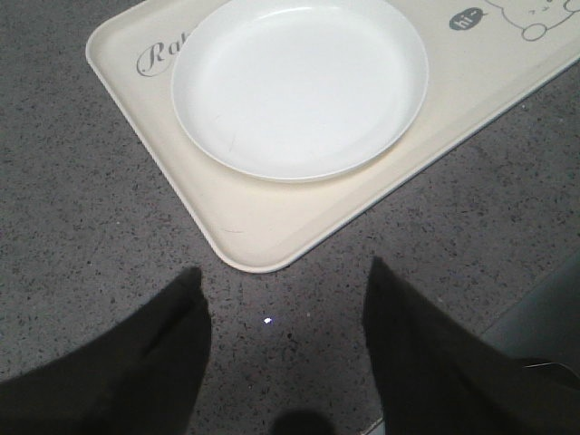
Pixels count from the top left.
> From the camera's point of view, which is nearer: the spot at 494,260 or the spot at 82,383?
The spot at 82,383
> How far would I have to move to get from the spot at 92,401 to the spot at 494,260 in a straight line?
24.7 cm
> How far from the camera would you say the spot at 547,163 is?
28.7 cm
